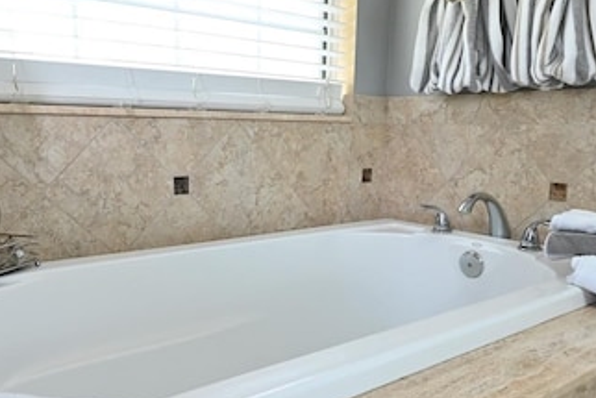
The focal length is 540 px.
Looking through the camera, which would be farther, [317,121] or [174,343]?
[317,121]

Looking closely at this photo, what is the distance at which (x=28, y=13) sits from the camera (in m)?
1.48

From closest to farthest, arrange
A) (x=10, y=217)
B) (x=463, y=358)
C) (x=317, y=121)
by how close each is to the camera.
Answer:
(x=463, y=358) → (x=10, y=217) → (x=317, y=121)

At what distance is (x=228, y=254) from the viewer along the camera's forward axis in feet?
5.41

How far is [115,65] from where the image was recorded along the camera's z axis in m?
1.62

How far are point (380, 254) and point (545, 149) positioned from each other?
2.11 feet

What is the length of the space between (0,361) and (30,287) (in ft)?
0.58

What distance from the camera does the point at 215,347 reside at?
1595mm

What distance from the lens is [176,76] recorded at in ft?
5.65

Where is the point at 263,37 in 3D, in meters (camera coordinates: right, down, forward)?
(-0.12, -0.56, 1.95)

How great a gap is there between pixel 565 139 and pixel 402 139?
639 millimetres

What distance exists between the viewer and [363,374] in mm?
811

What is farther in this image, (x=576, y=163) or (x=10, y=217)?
(x=576, y=163)

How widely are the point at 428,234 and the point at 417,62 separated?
2.09 feet

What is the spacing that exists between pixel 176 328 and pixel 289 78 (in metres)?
1.00

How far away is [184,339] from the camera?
60.7 inches

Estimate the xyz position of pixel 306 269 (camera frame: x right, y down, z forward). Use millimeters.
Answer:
(27, 246, 1852)

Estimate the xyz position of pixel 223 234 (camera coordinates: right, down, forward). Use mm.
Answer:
(-257, 124, 1838)

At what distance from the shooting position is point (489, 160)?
1.95 m

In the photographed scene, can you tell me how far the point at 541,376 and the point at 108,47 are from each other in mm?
1408

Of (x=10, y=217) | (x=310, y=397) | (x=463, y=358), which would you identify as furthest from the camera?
(x=10, y=217)

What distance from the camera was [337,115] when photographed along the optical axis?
7.08 ft

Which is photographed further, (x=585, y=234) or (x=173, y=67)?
(x=173, y=67)
